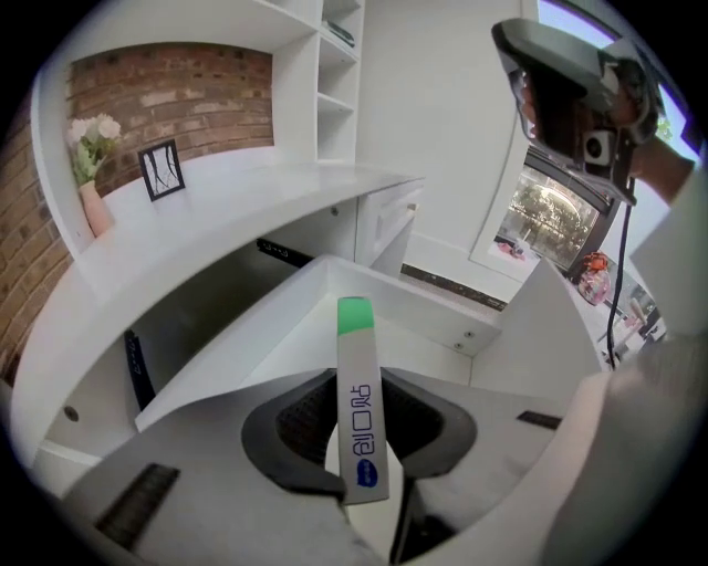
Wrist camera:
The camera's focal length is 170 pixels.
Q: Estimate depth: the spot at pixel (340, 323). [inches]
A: Roughly 4.0 inches from the viewpoint.
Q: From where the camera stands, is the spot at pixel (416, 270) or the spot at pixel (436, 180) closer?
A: That's the spot at pixel (436, 180).
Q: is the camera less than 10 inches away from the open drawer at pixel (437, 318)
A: Yes
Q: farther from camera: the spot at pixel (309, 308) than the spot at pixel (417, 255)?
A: No
